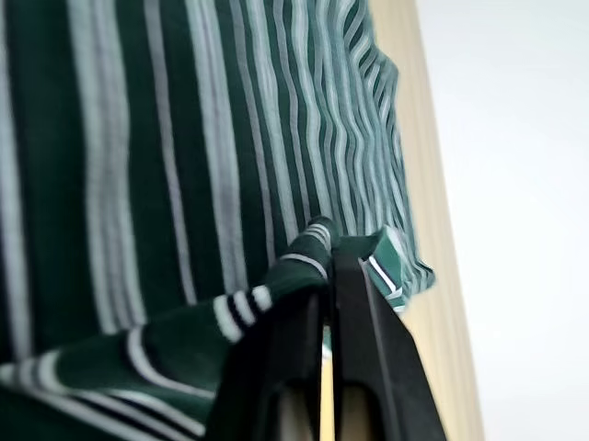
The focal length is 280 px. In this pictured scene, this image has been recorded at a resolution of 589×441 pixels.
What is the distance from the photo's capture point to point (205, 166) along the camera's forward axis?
113 mm

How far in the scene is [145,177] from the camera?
98 millimetres

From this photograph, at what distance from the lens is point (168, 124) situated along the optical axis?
104 millimetres

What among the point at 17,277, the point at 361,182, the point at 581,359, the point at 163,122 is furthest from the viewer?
the point at 581,359

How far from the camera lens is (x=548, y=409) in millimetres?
567

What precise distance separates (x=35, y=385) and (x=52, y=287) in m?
0.025

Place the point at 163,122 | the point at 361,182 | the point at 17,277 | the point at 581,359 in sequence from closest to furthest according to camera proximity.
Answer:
the point at 17,277, the point at 163,122, the point at 361,182, the point at 581,359

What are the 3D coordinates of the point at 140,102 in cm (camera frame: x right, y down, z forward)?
(-5.4, -4.7, 9.7)

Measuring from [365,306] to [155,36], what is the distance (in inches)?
4.65

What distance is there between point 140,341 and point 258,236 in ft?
0.211

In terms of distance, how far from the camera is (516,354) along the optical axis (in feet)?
1.976

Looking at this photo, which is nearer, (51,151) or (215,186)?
(51,151)

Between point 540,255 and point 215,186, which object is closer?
point 215,186

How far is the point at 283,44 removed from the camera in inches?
6.46

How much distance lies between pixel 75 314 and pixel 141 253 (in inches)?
0.99

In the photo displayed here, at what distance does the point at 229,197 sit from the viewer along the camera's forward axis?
0.390 feet

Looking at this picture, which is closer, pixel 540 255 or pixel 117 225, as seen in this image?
pixel 117 225

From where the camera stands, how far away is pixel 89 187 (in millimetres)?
86

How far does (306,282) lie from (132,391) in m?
0.059

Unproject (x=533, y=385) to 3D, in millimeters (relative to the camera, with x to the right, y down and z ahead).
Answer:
(502, 315, 585)

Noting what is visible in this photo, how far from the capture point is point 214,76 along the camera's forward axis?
0.395 feet

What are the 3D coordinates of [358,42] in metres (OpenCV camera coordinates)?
(0.056, -0.176, 0.253)

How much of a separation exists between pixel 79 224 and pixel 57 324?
0.029 m
